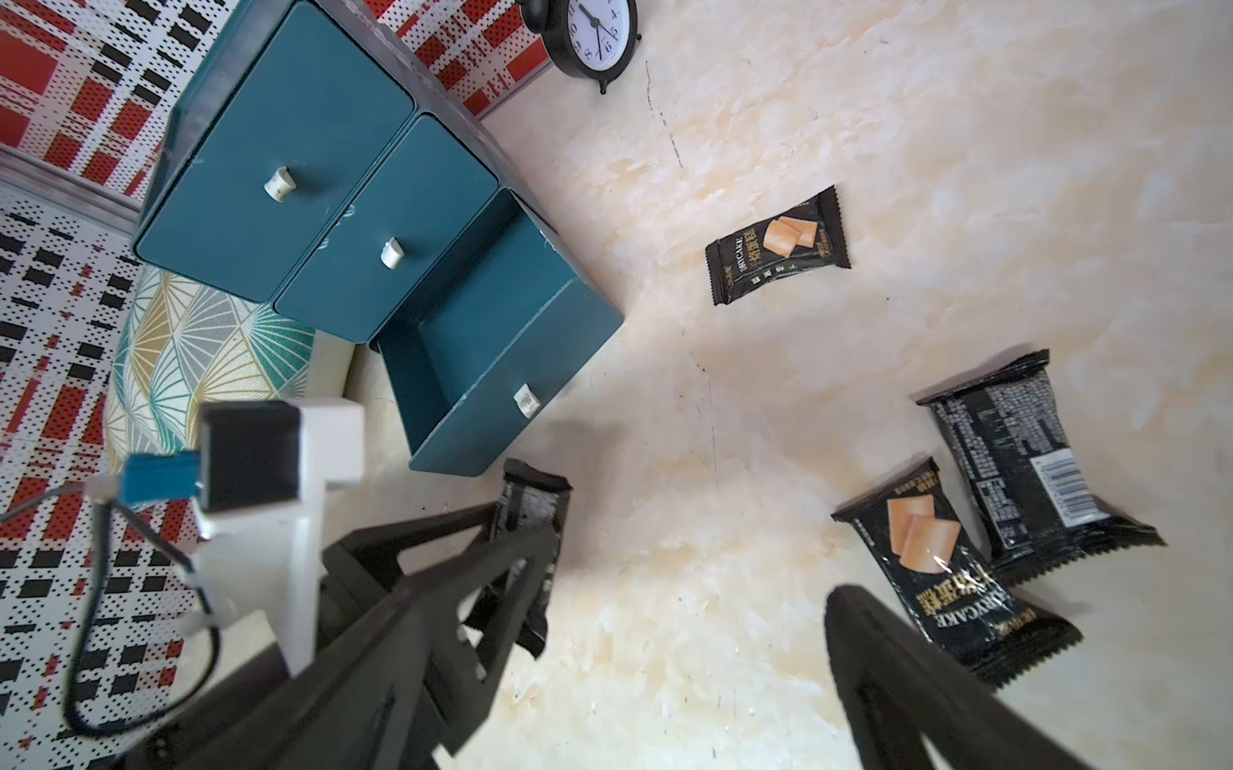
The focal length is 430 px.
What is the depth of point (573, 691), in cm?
27.3
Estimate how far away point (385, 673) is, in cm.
8.2
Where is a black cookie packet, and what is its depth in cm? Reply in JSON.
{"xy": [794, 242], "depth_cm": 26.6}
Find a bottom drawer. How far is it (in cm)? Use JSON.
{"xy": [503, 322], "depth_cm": 40.8}
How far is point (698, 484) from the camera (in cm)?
27.2
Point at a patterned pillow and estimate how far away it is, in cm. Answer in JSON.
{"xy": [207, 346], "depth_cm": 41.3}
